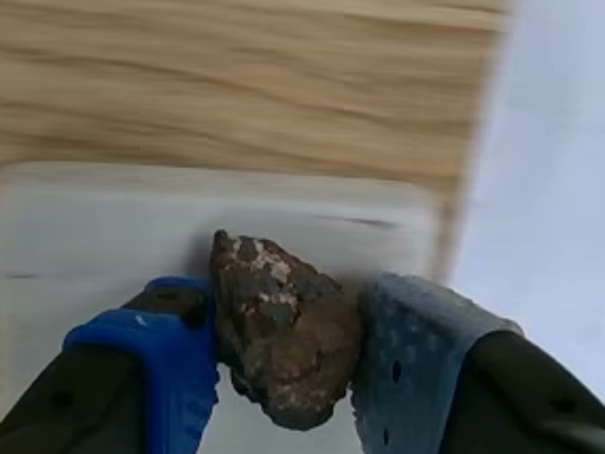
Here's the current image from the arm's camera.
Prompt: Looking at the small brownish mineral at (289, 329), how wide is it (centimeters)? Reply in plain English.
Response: My estimate is 2.3 centimeters.

